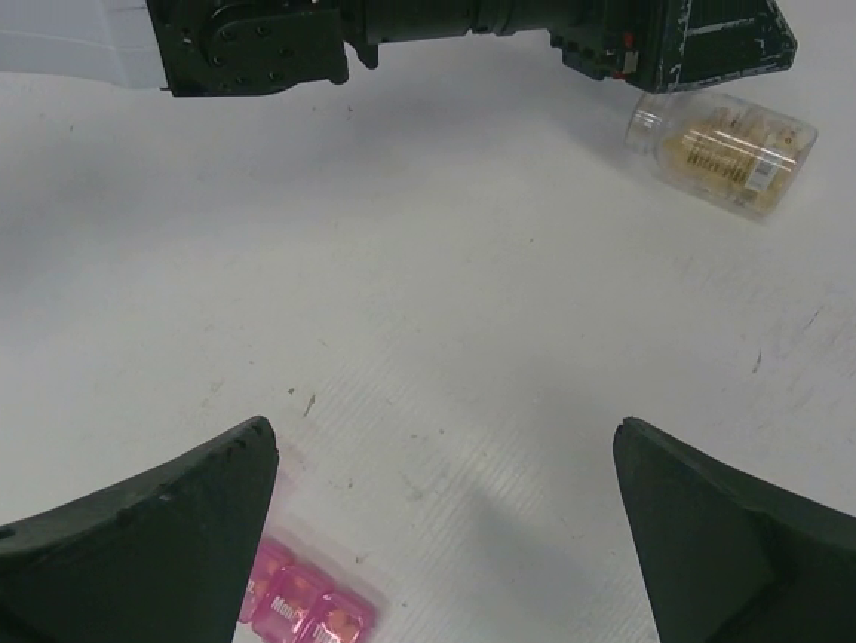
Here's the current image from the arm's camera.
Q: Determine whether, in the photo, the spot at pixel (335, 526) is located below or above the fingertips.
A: below
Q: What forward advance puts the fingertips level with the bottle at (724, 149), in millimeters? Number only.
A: 217
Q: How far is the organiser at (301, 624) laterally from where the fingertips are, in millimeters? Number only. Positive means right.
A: -79
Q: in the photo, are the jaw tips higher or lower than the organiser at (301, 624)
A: higher
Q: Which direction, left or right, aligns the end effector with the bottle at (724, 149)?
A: right
